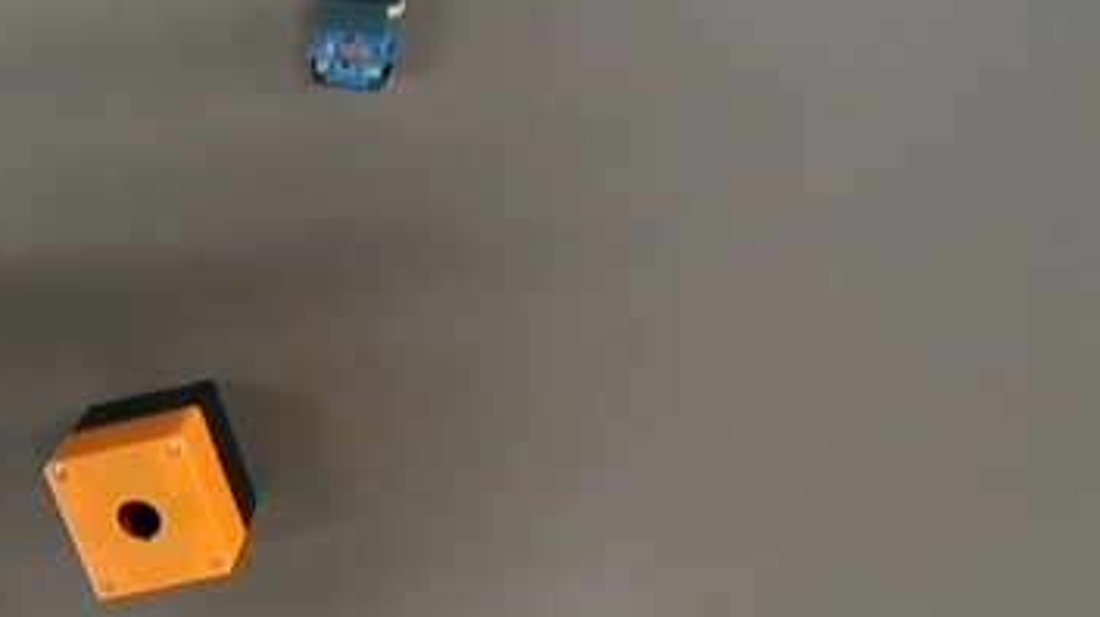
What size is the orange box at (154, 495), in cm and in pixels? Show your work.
Real size ≈ 9.9 cm
Edges: (120, 400), (186, 582)
Apparent size = √((186 - 120)² + (582 - 400)²) = 194 px
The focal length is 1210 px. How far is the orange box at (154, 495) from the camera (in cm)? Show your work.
Distance = focal length · real size / apparent size = 1210 · 9.9 / 194 = 61.7 cm
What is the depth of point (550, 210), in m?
0.59
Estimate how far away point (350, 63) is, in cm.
54.4
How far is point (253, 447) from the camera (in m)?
0.64
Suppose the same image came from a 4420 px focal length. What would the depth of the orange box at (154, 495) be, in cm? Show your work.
Distance = focal length · real size / apparent size = 4420 · 9.9 / 194 = 225.6 cm
